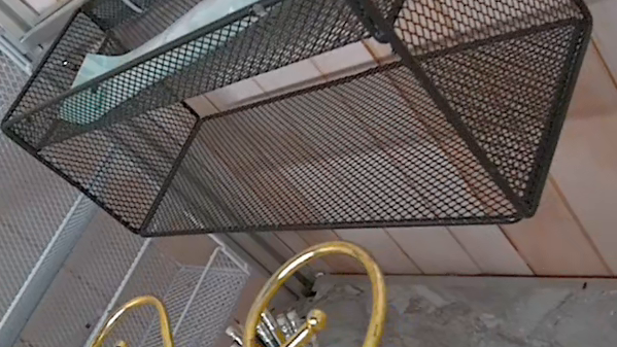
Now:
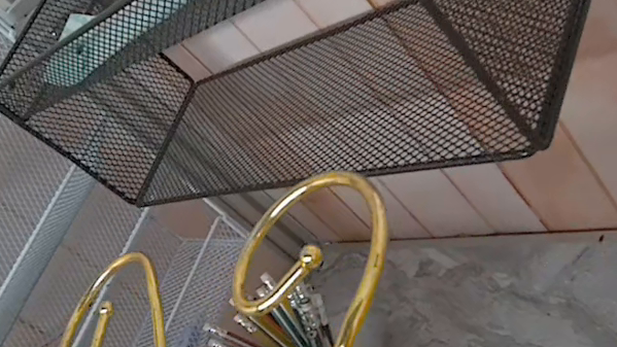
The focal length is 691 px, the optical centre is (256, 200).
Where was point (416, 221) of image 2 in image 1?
[408, 259]
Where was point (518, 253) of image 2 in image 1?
[505, 296]
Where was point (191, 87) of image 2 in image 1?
[197, 121]
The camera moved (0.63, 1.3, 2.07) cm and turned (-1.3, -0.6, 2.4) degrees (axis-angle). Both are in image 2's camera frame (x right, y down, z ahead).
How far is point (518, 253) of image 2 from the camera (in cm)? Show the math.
Same point in image 1: (505, 296)
Lens distortion: small, but non-square pixels can throw off triangulation
Depth by eye ≈ 56.4 cm
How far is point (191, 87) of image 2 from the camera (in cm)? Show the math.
Same point in image 1: (197, 121)
Lens distortion: small, but non-square pixels can throw off triangulation
Depth by eye ≈ 55.1 cm
